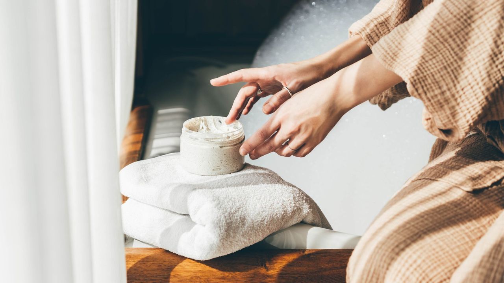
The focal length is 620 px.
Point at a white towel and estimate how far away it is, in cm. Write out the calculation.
Pixel: (209, 207)
Endpoints: (123, 204), (324, 216)
Apparent size = sqrt((324 - 123)**2 + (216 - 204)**2) = 201 px
Actual size ~ 28.4 cm
Depth = focal length * actual size / apparent size = 620 * 28.4 / 201 = 87.6 cm
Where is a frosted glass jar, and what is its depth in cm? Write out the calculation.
Pixel: (212, 146)
Endpoints: (180, 141), (239, 150)
Apparent size = sqrt((239 - 180)**2 + (150 - 141)**2) = 60 px
Actual size ~ 8.7 cm
Depth = focal length * actual size / apparent size = 620 * 8.7 / 60 = 89.9 cm
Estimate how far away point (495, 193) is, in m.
0.738
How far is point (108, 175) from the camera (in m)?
0.649
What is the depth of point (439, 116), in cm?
72.0
